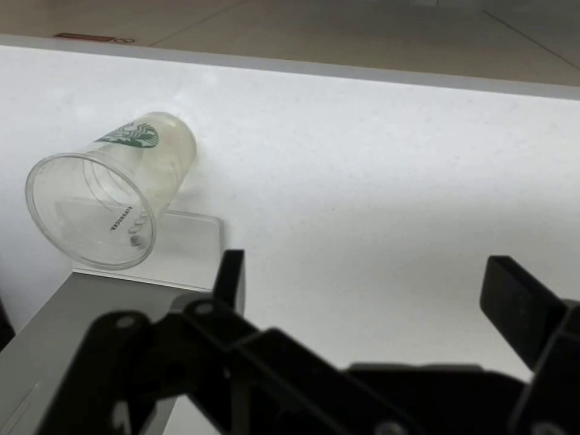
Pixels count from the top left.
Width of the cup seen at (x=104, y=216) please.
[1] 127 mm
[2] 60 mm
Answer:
1
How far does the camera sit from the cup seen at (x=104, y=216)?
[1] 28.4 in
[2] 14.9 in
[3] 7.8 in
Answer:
2
